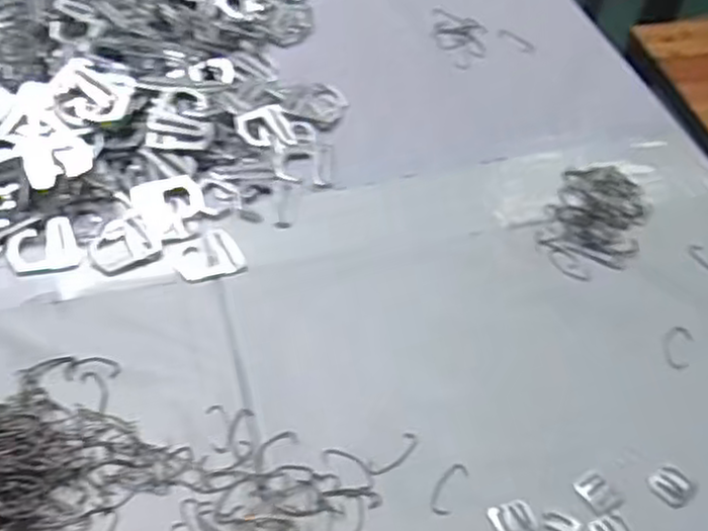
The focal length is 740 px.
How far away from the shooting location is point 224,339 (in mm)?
543

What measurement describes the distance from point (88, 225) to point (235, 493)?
0.264m

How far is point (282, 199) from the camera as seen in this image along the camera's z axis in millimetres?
634

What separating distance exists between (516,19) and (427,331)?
16.98 inches

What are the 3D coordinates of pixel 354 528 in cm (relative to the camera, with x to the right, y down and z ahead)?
(0.0, 16.4, 46.1)

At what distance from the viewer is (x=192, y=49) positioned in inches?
28.25

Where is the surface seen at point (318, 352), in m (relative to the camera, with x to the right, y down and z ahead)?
(-0.027, 0.064, 0.540)

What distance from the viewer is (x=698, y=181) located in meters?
0.671

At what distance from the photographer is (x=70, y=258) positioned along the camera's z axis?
582 millimetres

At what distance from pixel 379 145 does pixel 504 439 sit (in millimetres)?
296

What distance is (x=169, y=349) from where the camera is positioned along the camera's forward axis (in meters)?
0.533

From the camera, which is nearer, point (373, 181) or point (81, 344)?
point (81, 344)

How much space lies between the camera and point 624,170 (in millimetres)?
680

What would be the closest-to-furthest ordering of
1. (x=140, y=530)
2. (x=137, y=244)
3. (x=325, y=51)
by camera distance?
(x=140, y=530) → (x=137, y=244) → (x=325, y=51)

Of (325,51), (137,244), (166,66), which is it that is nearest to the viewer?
(137,244)

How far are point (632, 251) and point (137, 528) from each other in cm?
42.9

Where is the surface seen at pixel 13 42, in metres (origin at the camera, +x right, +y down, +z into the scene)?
(-0.330, -0.215, 0.710)

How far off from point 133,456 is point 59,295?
0.151 meters

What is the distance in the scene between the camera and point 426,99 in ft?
2.366

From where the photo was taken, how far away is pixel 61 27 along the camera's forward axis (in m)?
0.688

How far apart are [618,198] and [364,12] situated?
0.349 m

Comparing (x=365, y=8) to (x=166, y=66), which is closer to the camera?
(x=166, y=66)

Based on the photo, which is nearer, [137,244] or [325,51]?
[137,244]
